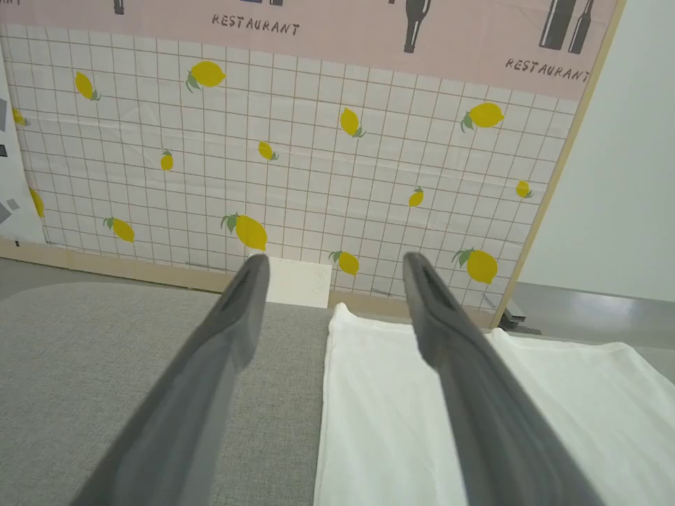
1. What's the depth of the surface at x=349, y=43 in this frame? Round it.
The surface at x=349, y=43 appears at a camera distance of 68 centimeters.
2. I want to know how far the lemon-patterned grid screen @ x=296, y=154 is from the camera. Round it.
The z-distance from the camera to the lemon-patterned grid screen @ x=296, y=154 is 79 centimeters.
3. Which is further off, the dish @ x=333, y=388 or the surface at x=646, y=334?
I can't spot any dish.
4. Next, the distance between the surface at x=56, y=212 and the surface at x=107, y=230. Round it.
The surface at x=56, y=212 and the surface at x=107, y=230 sit about 14 centimeters from each other.
